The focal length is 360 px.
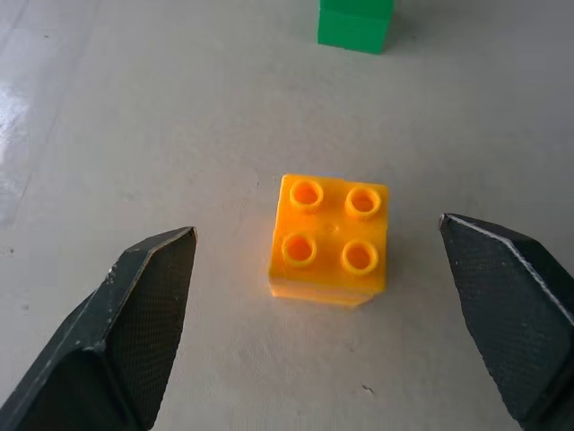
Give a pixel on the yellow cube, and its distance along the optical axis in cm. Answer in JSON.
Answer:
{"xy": [331, 249], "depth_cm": 9.8}

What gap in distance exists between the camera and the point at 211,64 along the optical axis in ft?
0.551

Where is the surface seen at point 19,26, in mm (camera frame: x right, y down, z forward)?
(-137, -98, 178)

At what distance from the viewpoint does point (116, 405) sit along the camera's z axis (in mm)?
62

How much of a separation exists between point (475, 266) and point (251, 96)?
0.391ft

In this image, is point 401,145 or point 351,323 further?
point 401,145

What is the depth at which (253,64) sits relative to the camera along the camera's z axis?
0.168 m

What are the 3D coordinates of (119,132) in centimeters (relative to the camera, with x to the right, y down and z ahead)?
(-7.4, -3.7, 15.5)

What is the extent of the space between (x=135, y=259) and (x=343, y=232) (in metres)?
0.055

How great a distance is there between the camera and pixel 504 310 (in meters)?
0.072

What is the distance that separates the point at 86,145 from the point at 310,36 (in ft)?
0.383

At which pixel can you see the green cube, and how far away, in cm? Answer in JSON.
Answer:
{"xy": [356, 21], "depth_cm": 15.7}

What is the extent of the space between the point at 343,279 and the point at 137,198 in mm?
93

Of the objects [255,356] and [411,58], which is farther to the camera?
[411,58]

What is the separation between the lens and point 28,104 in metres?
0.161

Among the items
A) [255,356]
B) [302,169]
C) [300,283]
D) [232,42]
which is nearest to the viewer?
[300,283]

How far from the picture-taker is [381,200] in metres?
0.103

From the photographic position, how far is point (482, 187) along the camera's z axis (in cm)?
14.0

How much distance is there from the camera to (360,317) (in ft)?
0.406
